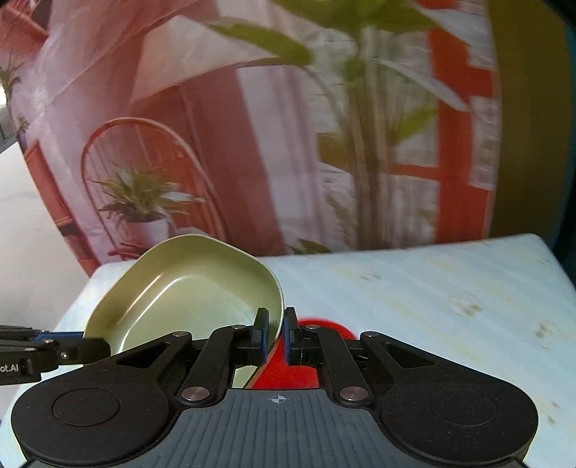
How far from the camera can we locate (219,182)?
483 millimetres

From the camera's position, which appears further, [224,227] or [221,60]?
[224,227]

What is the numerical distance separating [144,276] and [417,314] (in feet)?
0.982

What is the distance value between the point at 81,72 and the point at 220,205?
0.459 metres

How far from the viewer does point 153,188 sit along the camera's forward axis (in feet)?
1.735

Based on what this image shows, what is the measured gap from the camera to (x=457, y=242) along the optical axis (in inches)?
15.86

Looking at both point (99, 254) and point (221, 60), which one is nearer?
point (221, 60)

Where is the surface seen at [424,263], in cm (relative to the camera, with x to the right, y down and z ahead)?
(22.2, 1.7, 36.2)

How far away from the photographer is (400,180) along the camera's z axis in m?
0.383

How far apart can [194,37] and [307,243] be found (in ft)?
1.408

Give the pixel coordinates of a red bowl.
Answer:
(293, 376)

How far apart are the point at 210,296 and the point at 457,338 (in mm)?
271

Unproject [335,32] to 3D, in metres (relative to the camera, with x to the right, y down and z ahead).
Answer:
(0.080, -0.301, 0.271)

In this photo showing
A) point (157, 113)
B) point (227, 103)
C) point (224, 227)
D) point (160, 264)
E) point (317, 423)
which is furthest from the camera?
point (224, 227)

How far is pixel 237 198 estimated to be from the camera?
1.634 ft

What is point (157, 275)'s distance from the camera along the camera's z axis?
19.1cm

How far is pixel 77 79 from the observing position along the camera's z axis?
381mm

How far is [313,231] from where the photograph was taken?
1.636 ft
